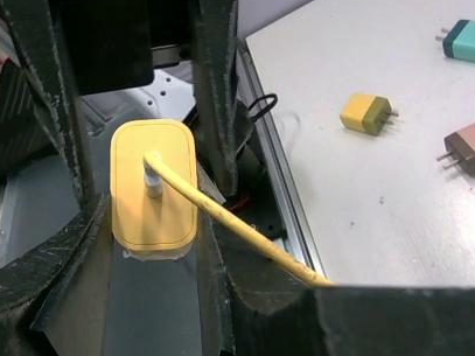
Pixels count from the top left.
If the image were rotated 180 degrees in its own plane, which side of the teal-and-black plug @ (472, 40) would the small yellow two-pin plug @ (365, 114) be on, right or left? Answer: Right.
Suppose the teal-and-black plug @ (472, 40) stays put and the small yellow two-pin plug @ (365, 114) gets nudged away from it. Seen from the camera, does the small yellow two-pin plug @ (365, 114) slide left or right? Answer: Left.
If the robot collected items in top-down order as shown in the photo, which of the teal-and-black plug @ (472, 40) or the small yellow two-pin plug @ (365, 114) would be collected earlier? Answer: The teal-and-black plug.
